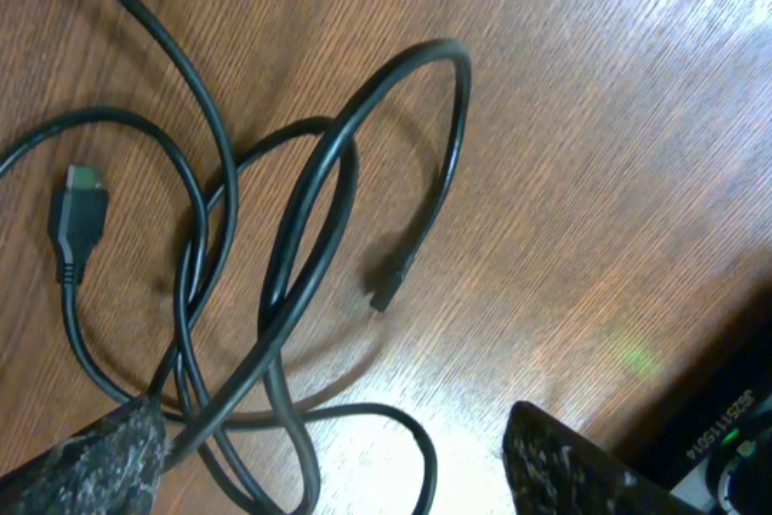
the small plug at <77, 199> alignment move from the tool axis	10.6 centimetres to the left / 1.2 centimetres up.
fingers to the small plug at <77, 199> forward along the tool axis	10.6 centimetres.
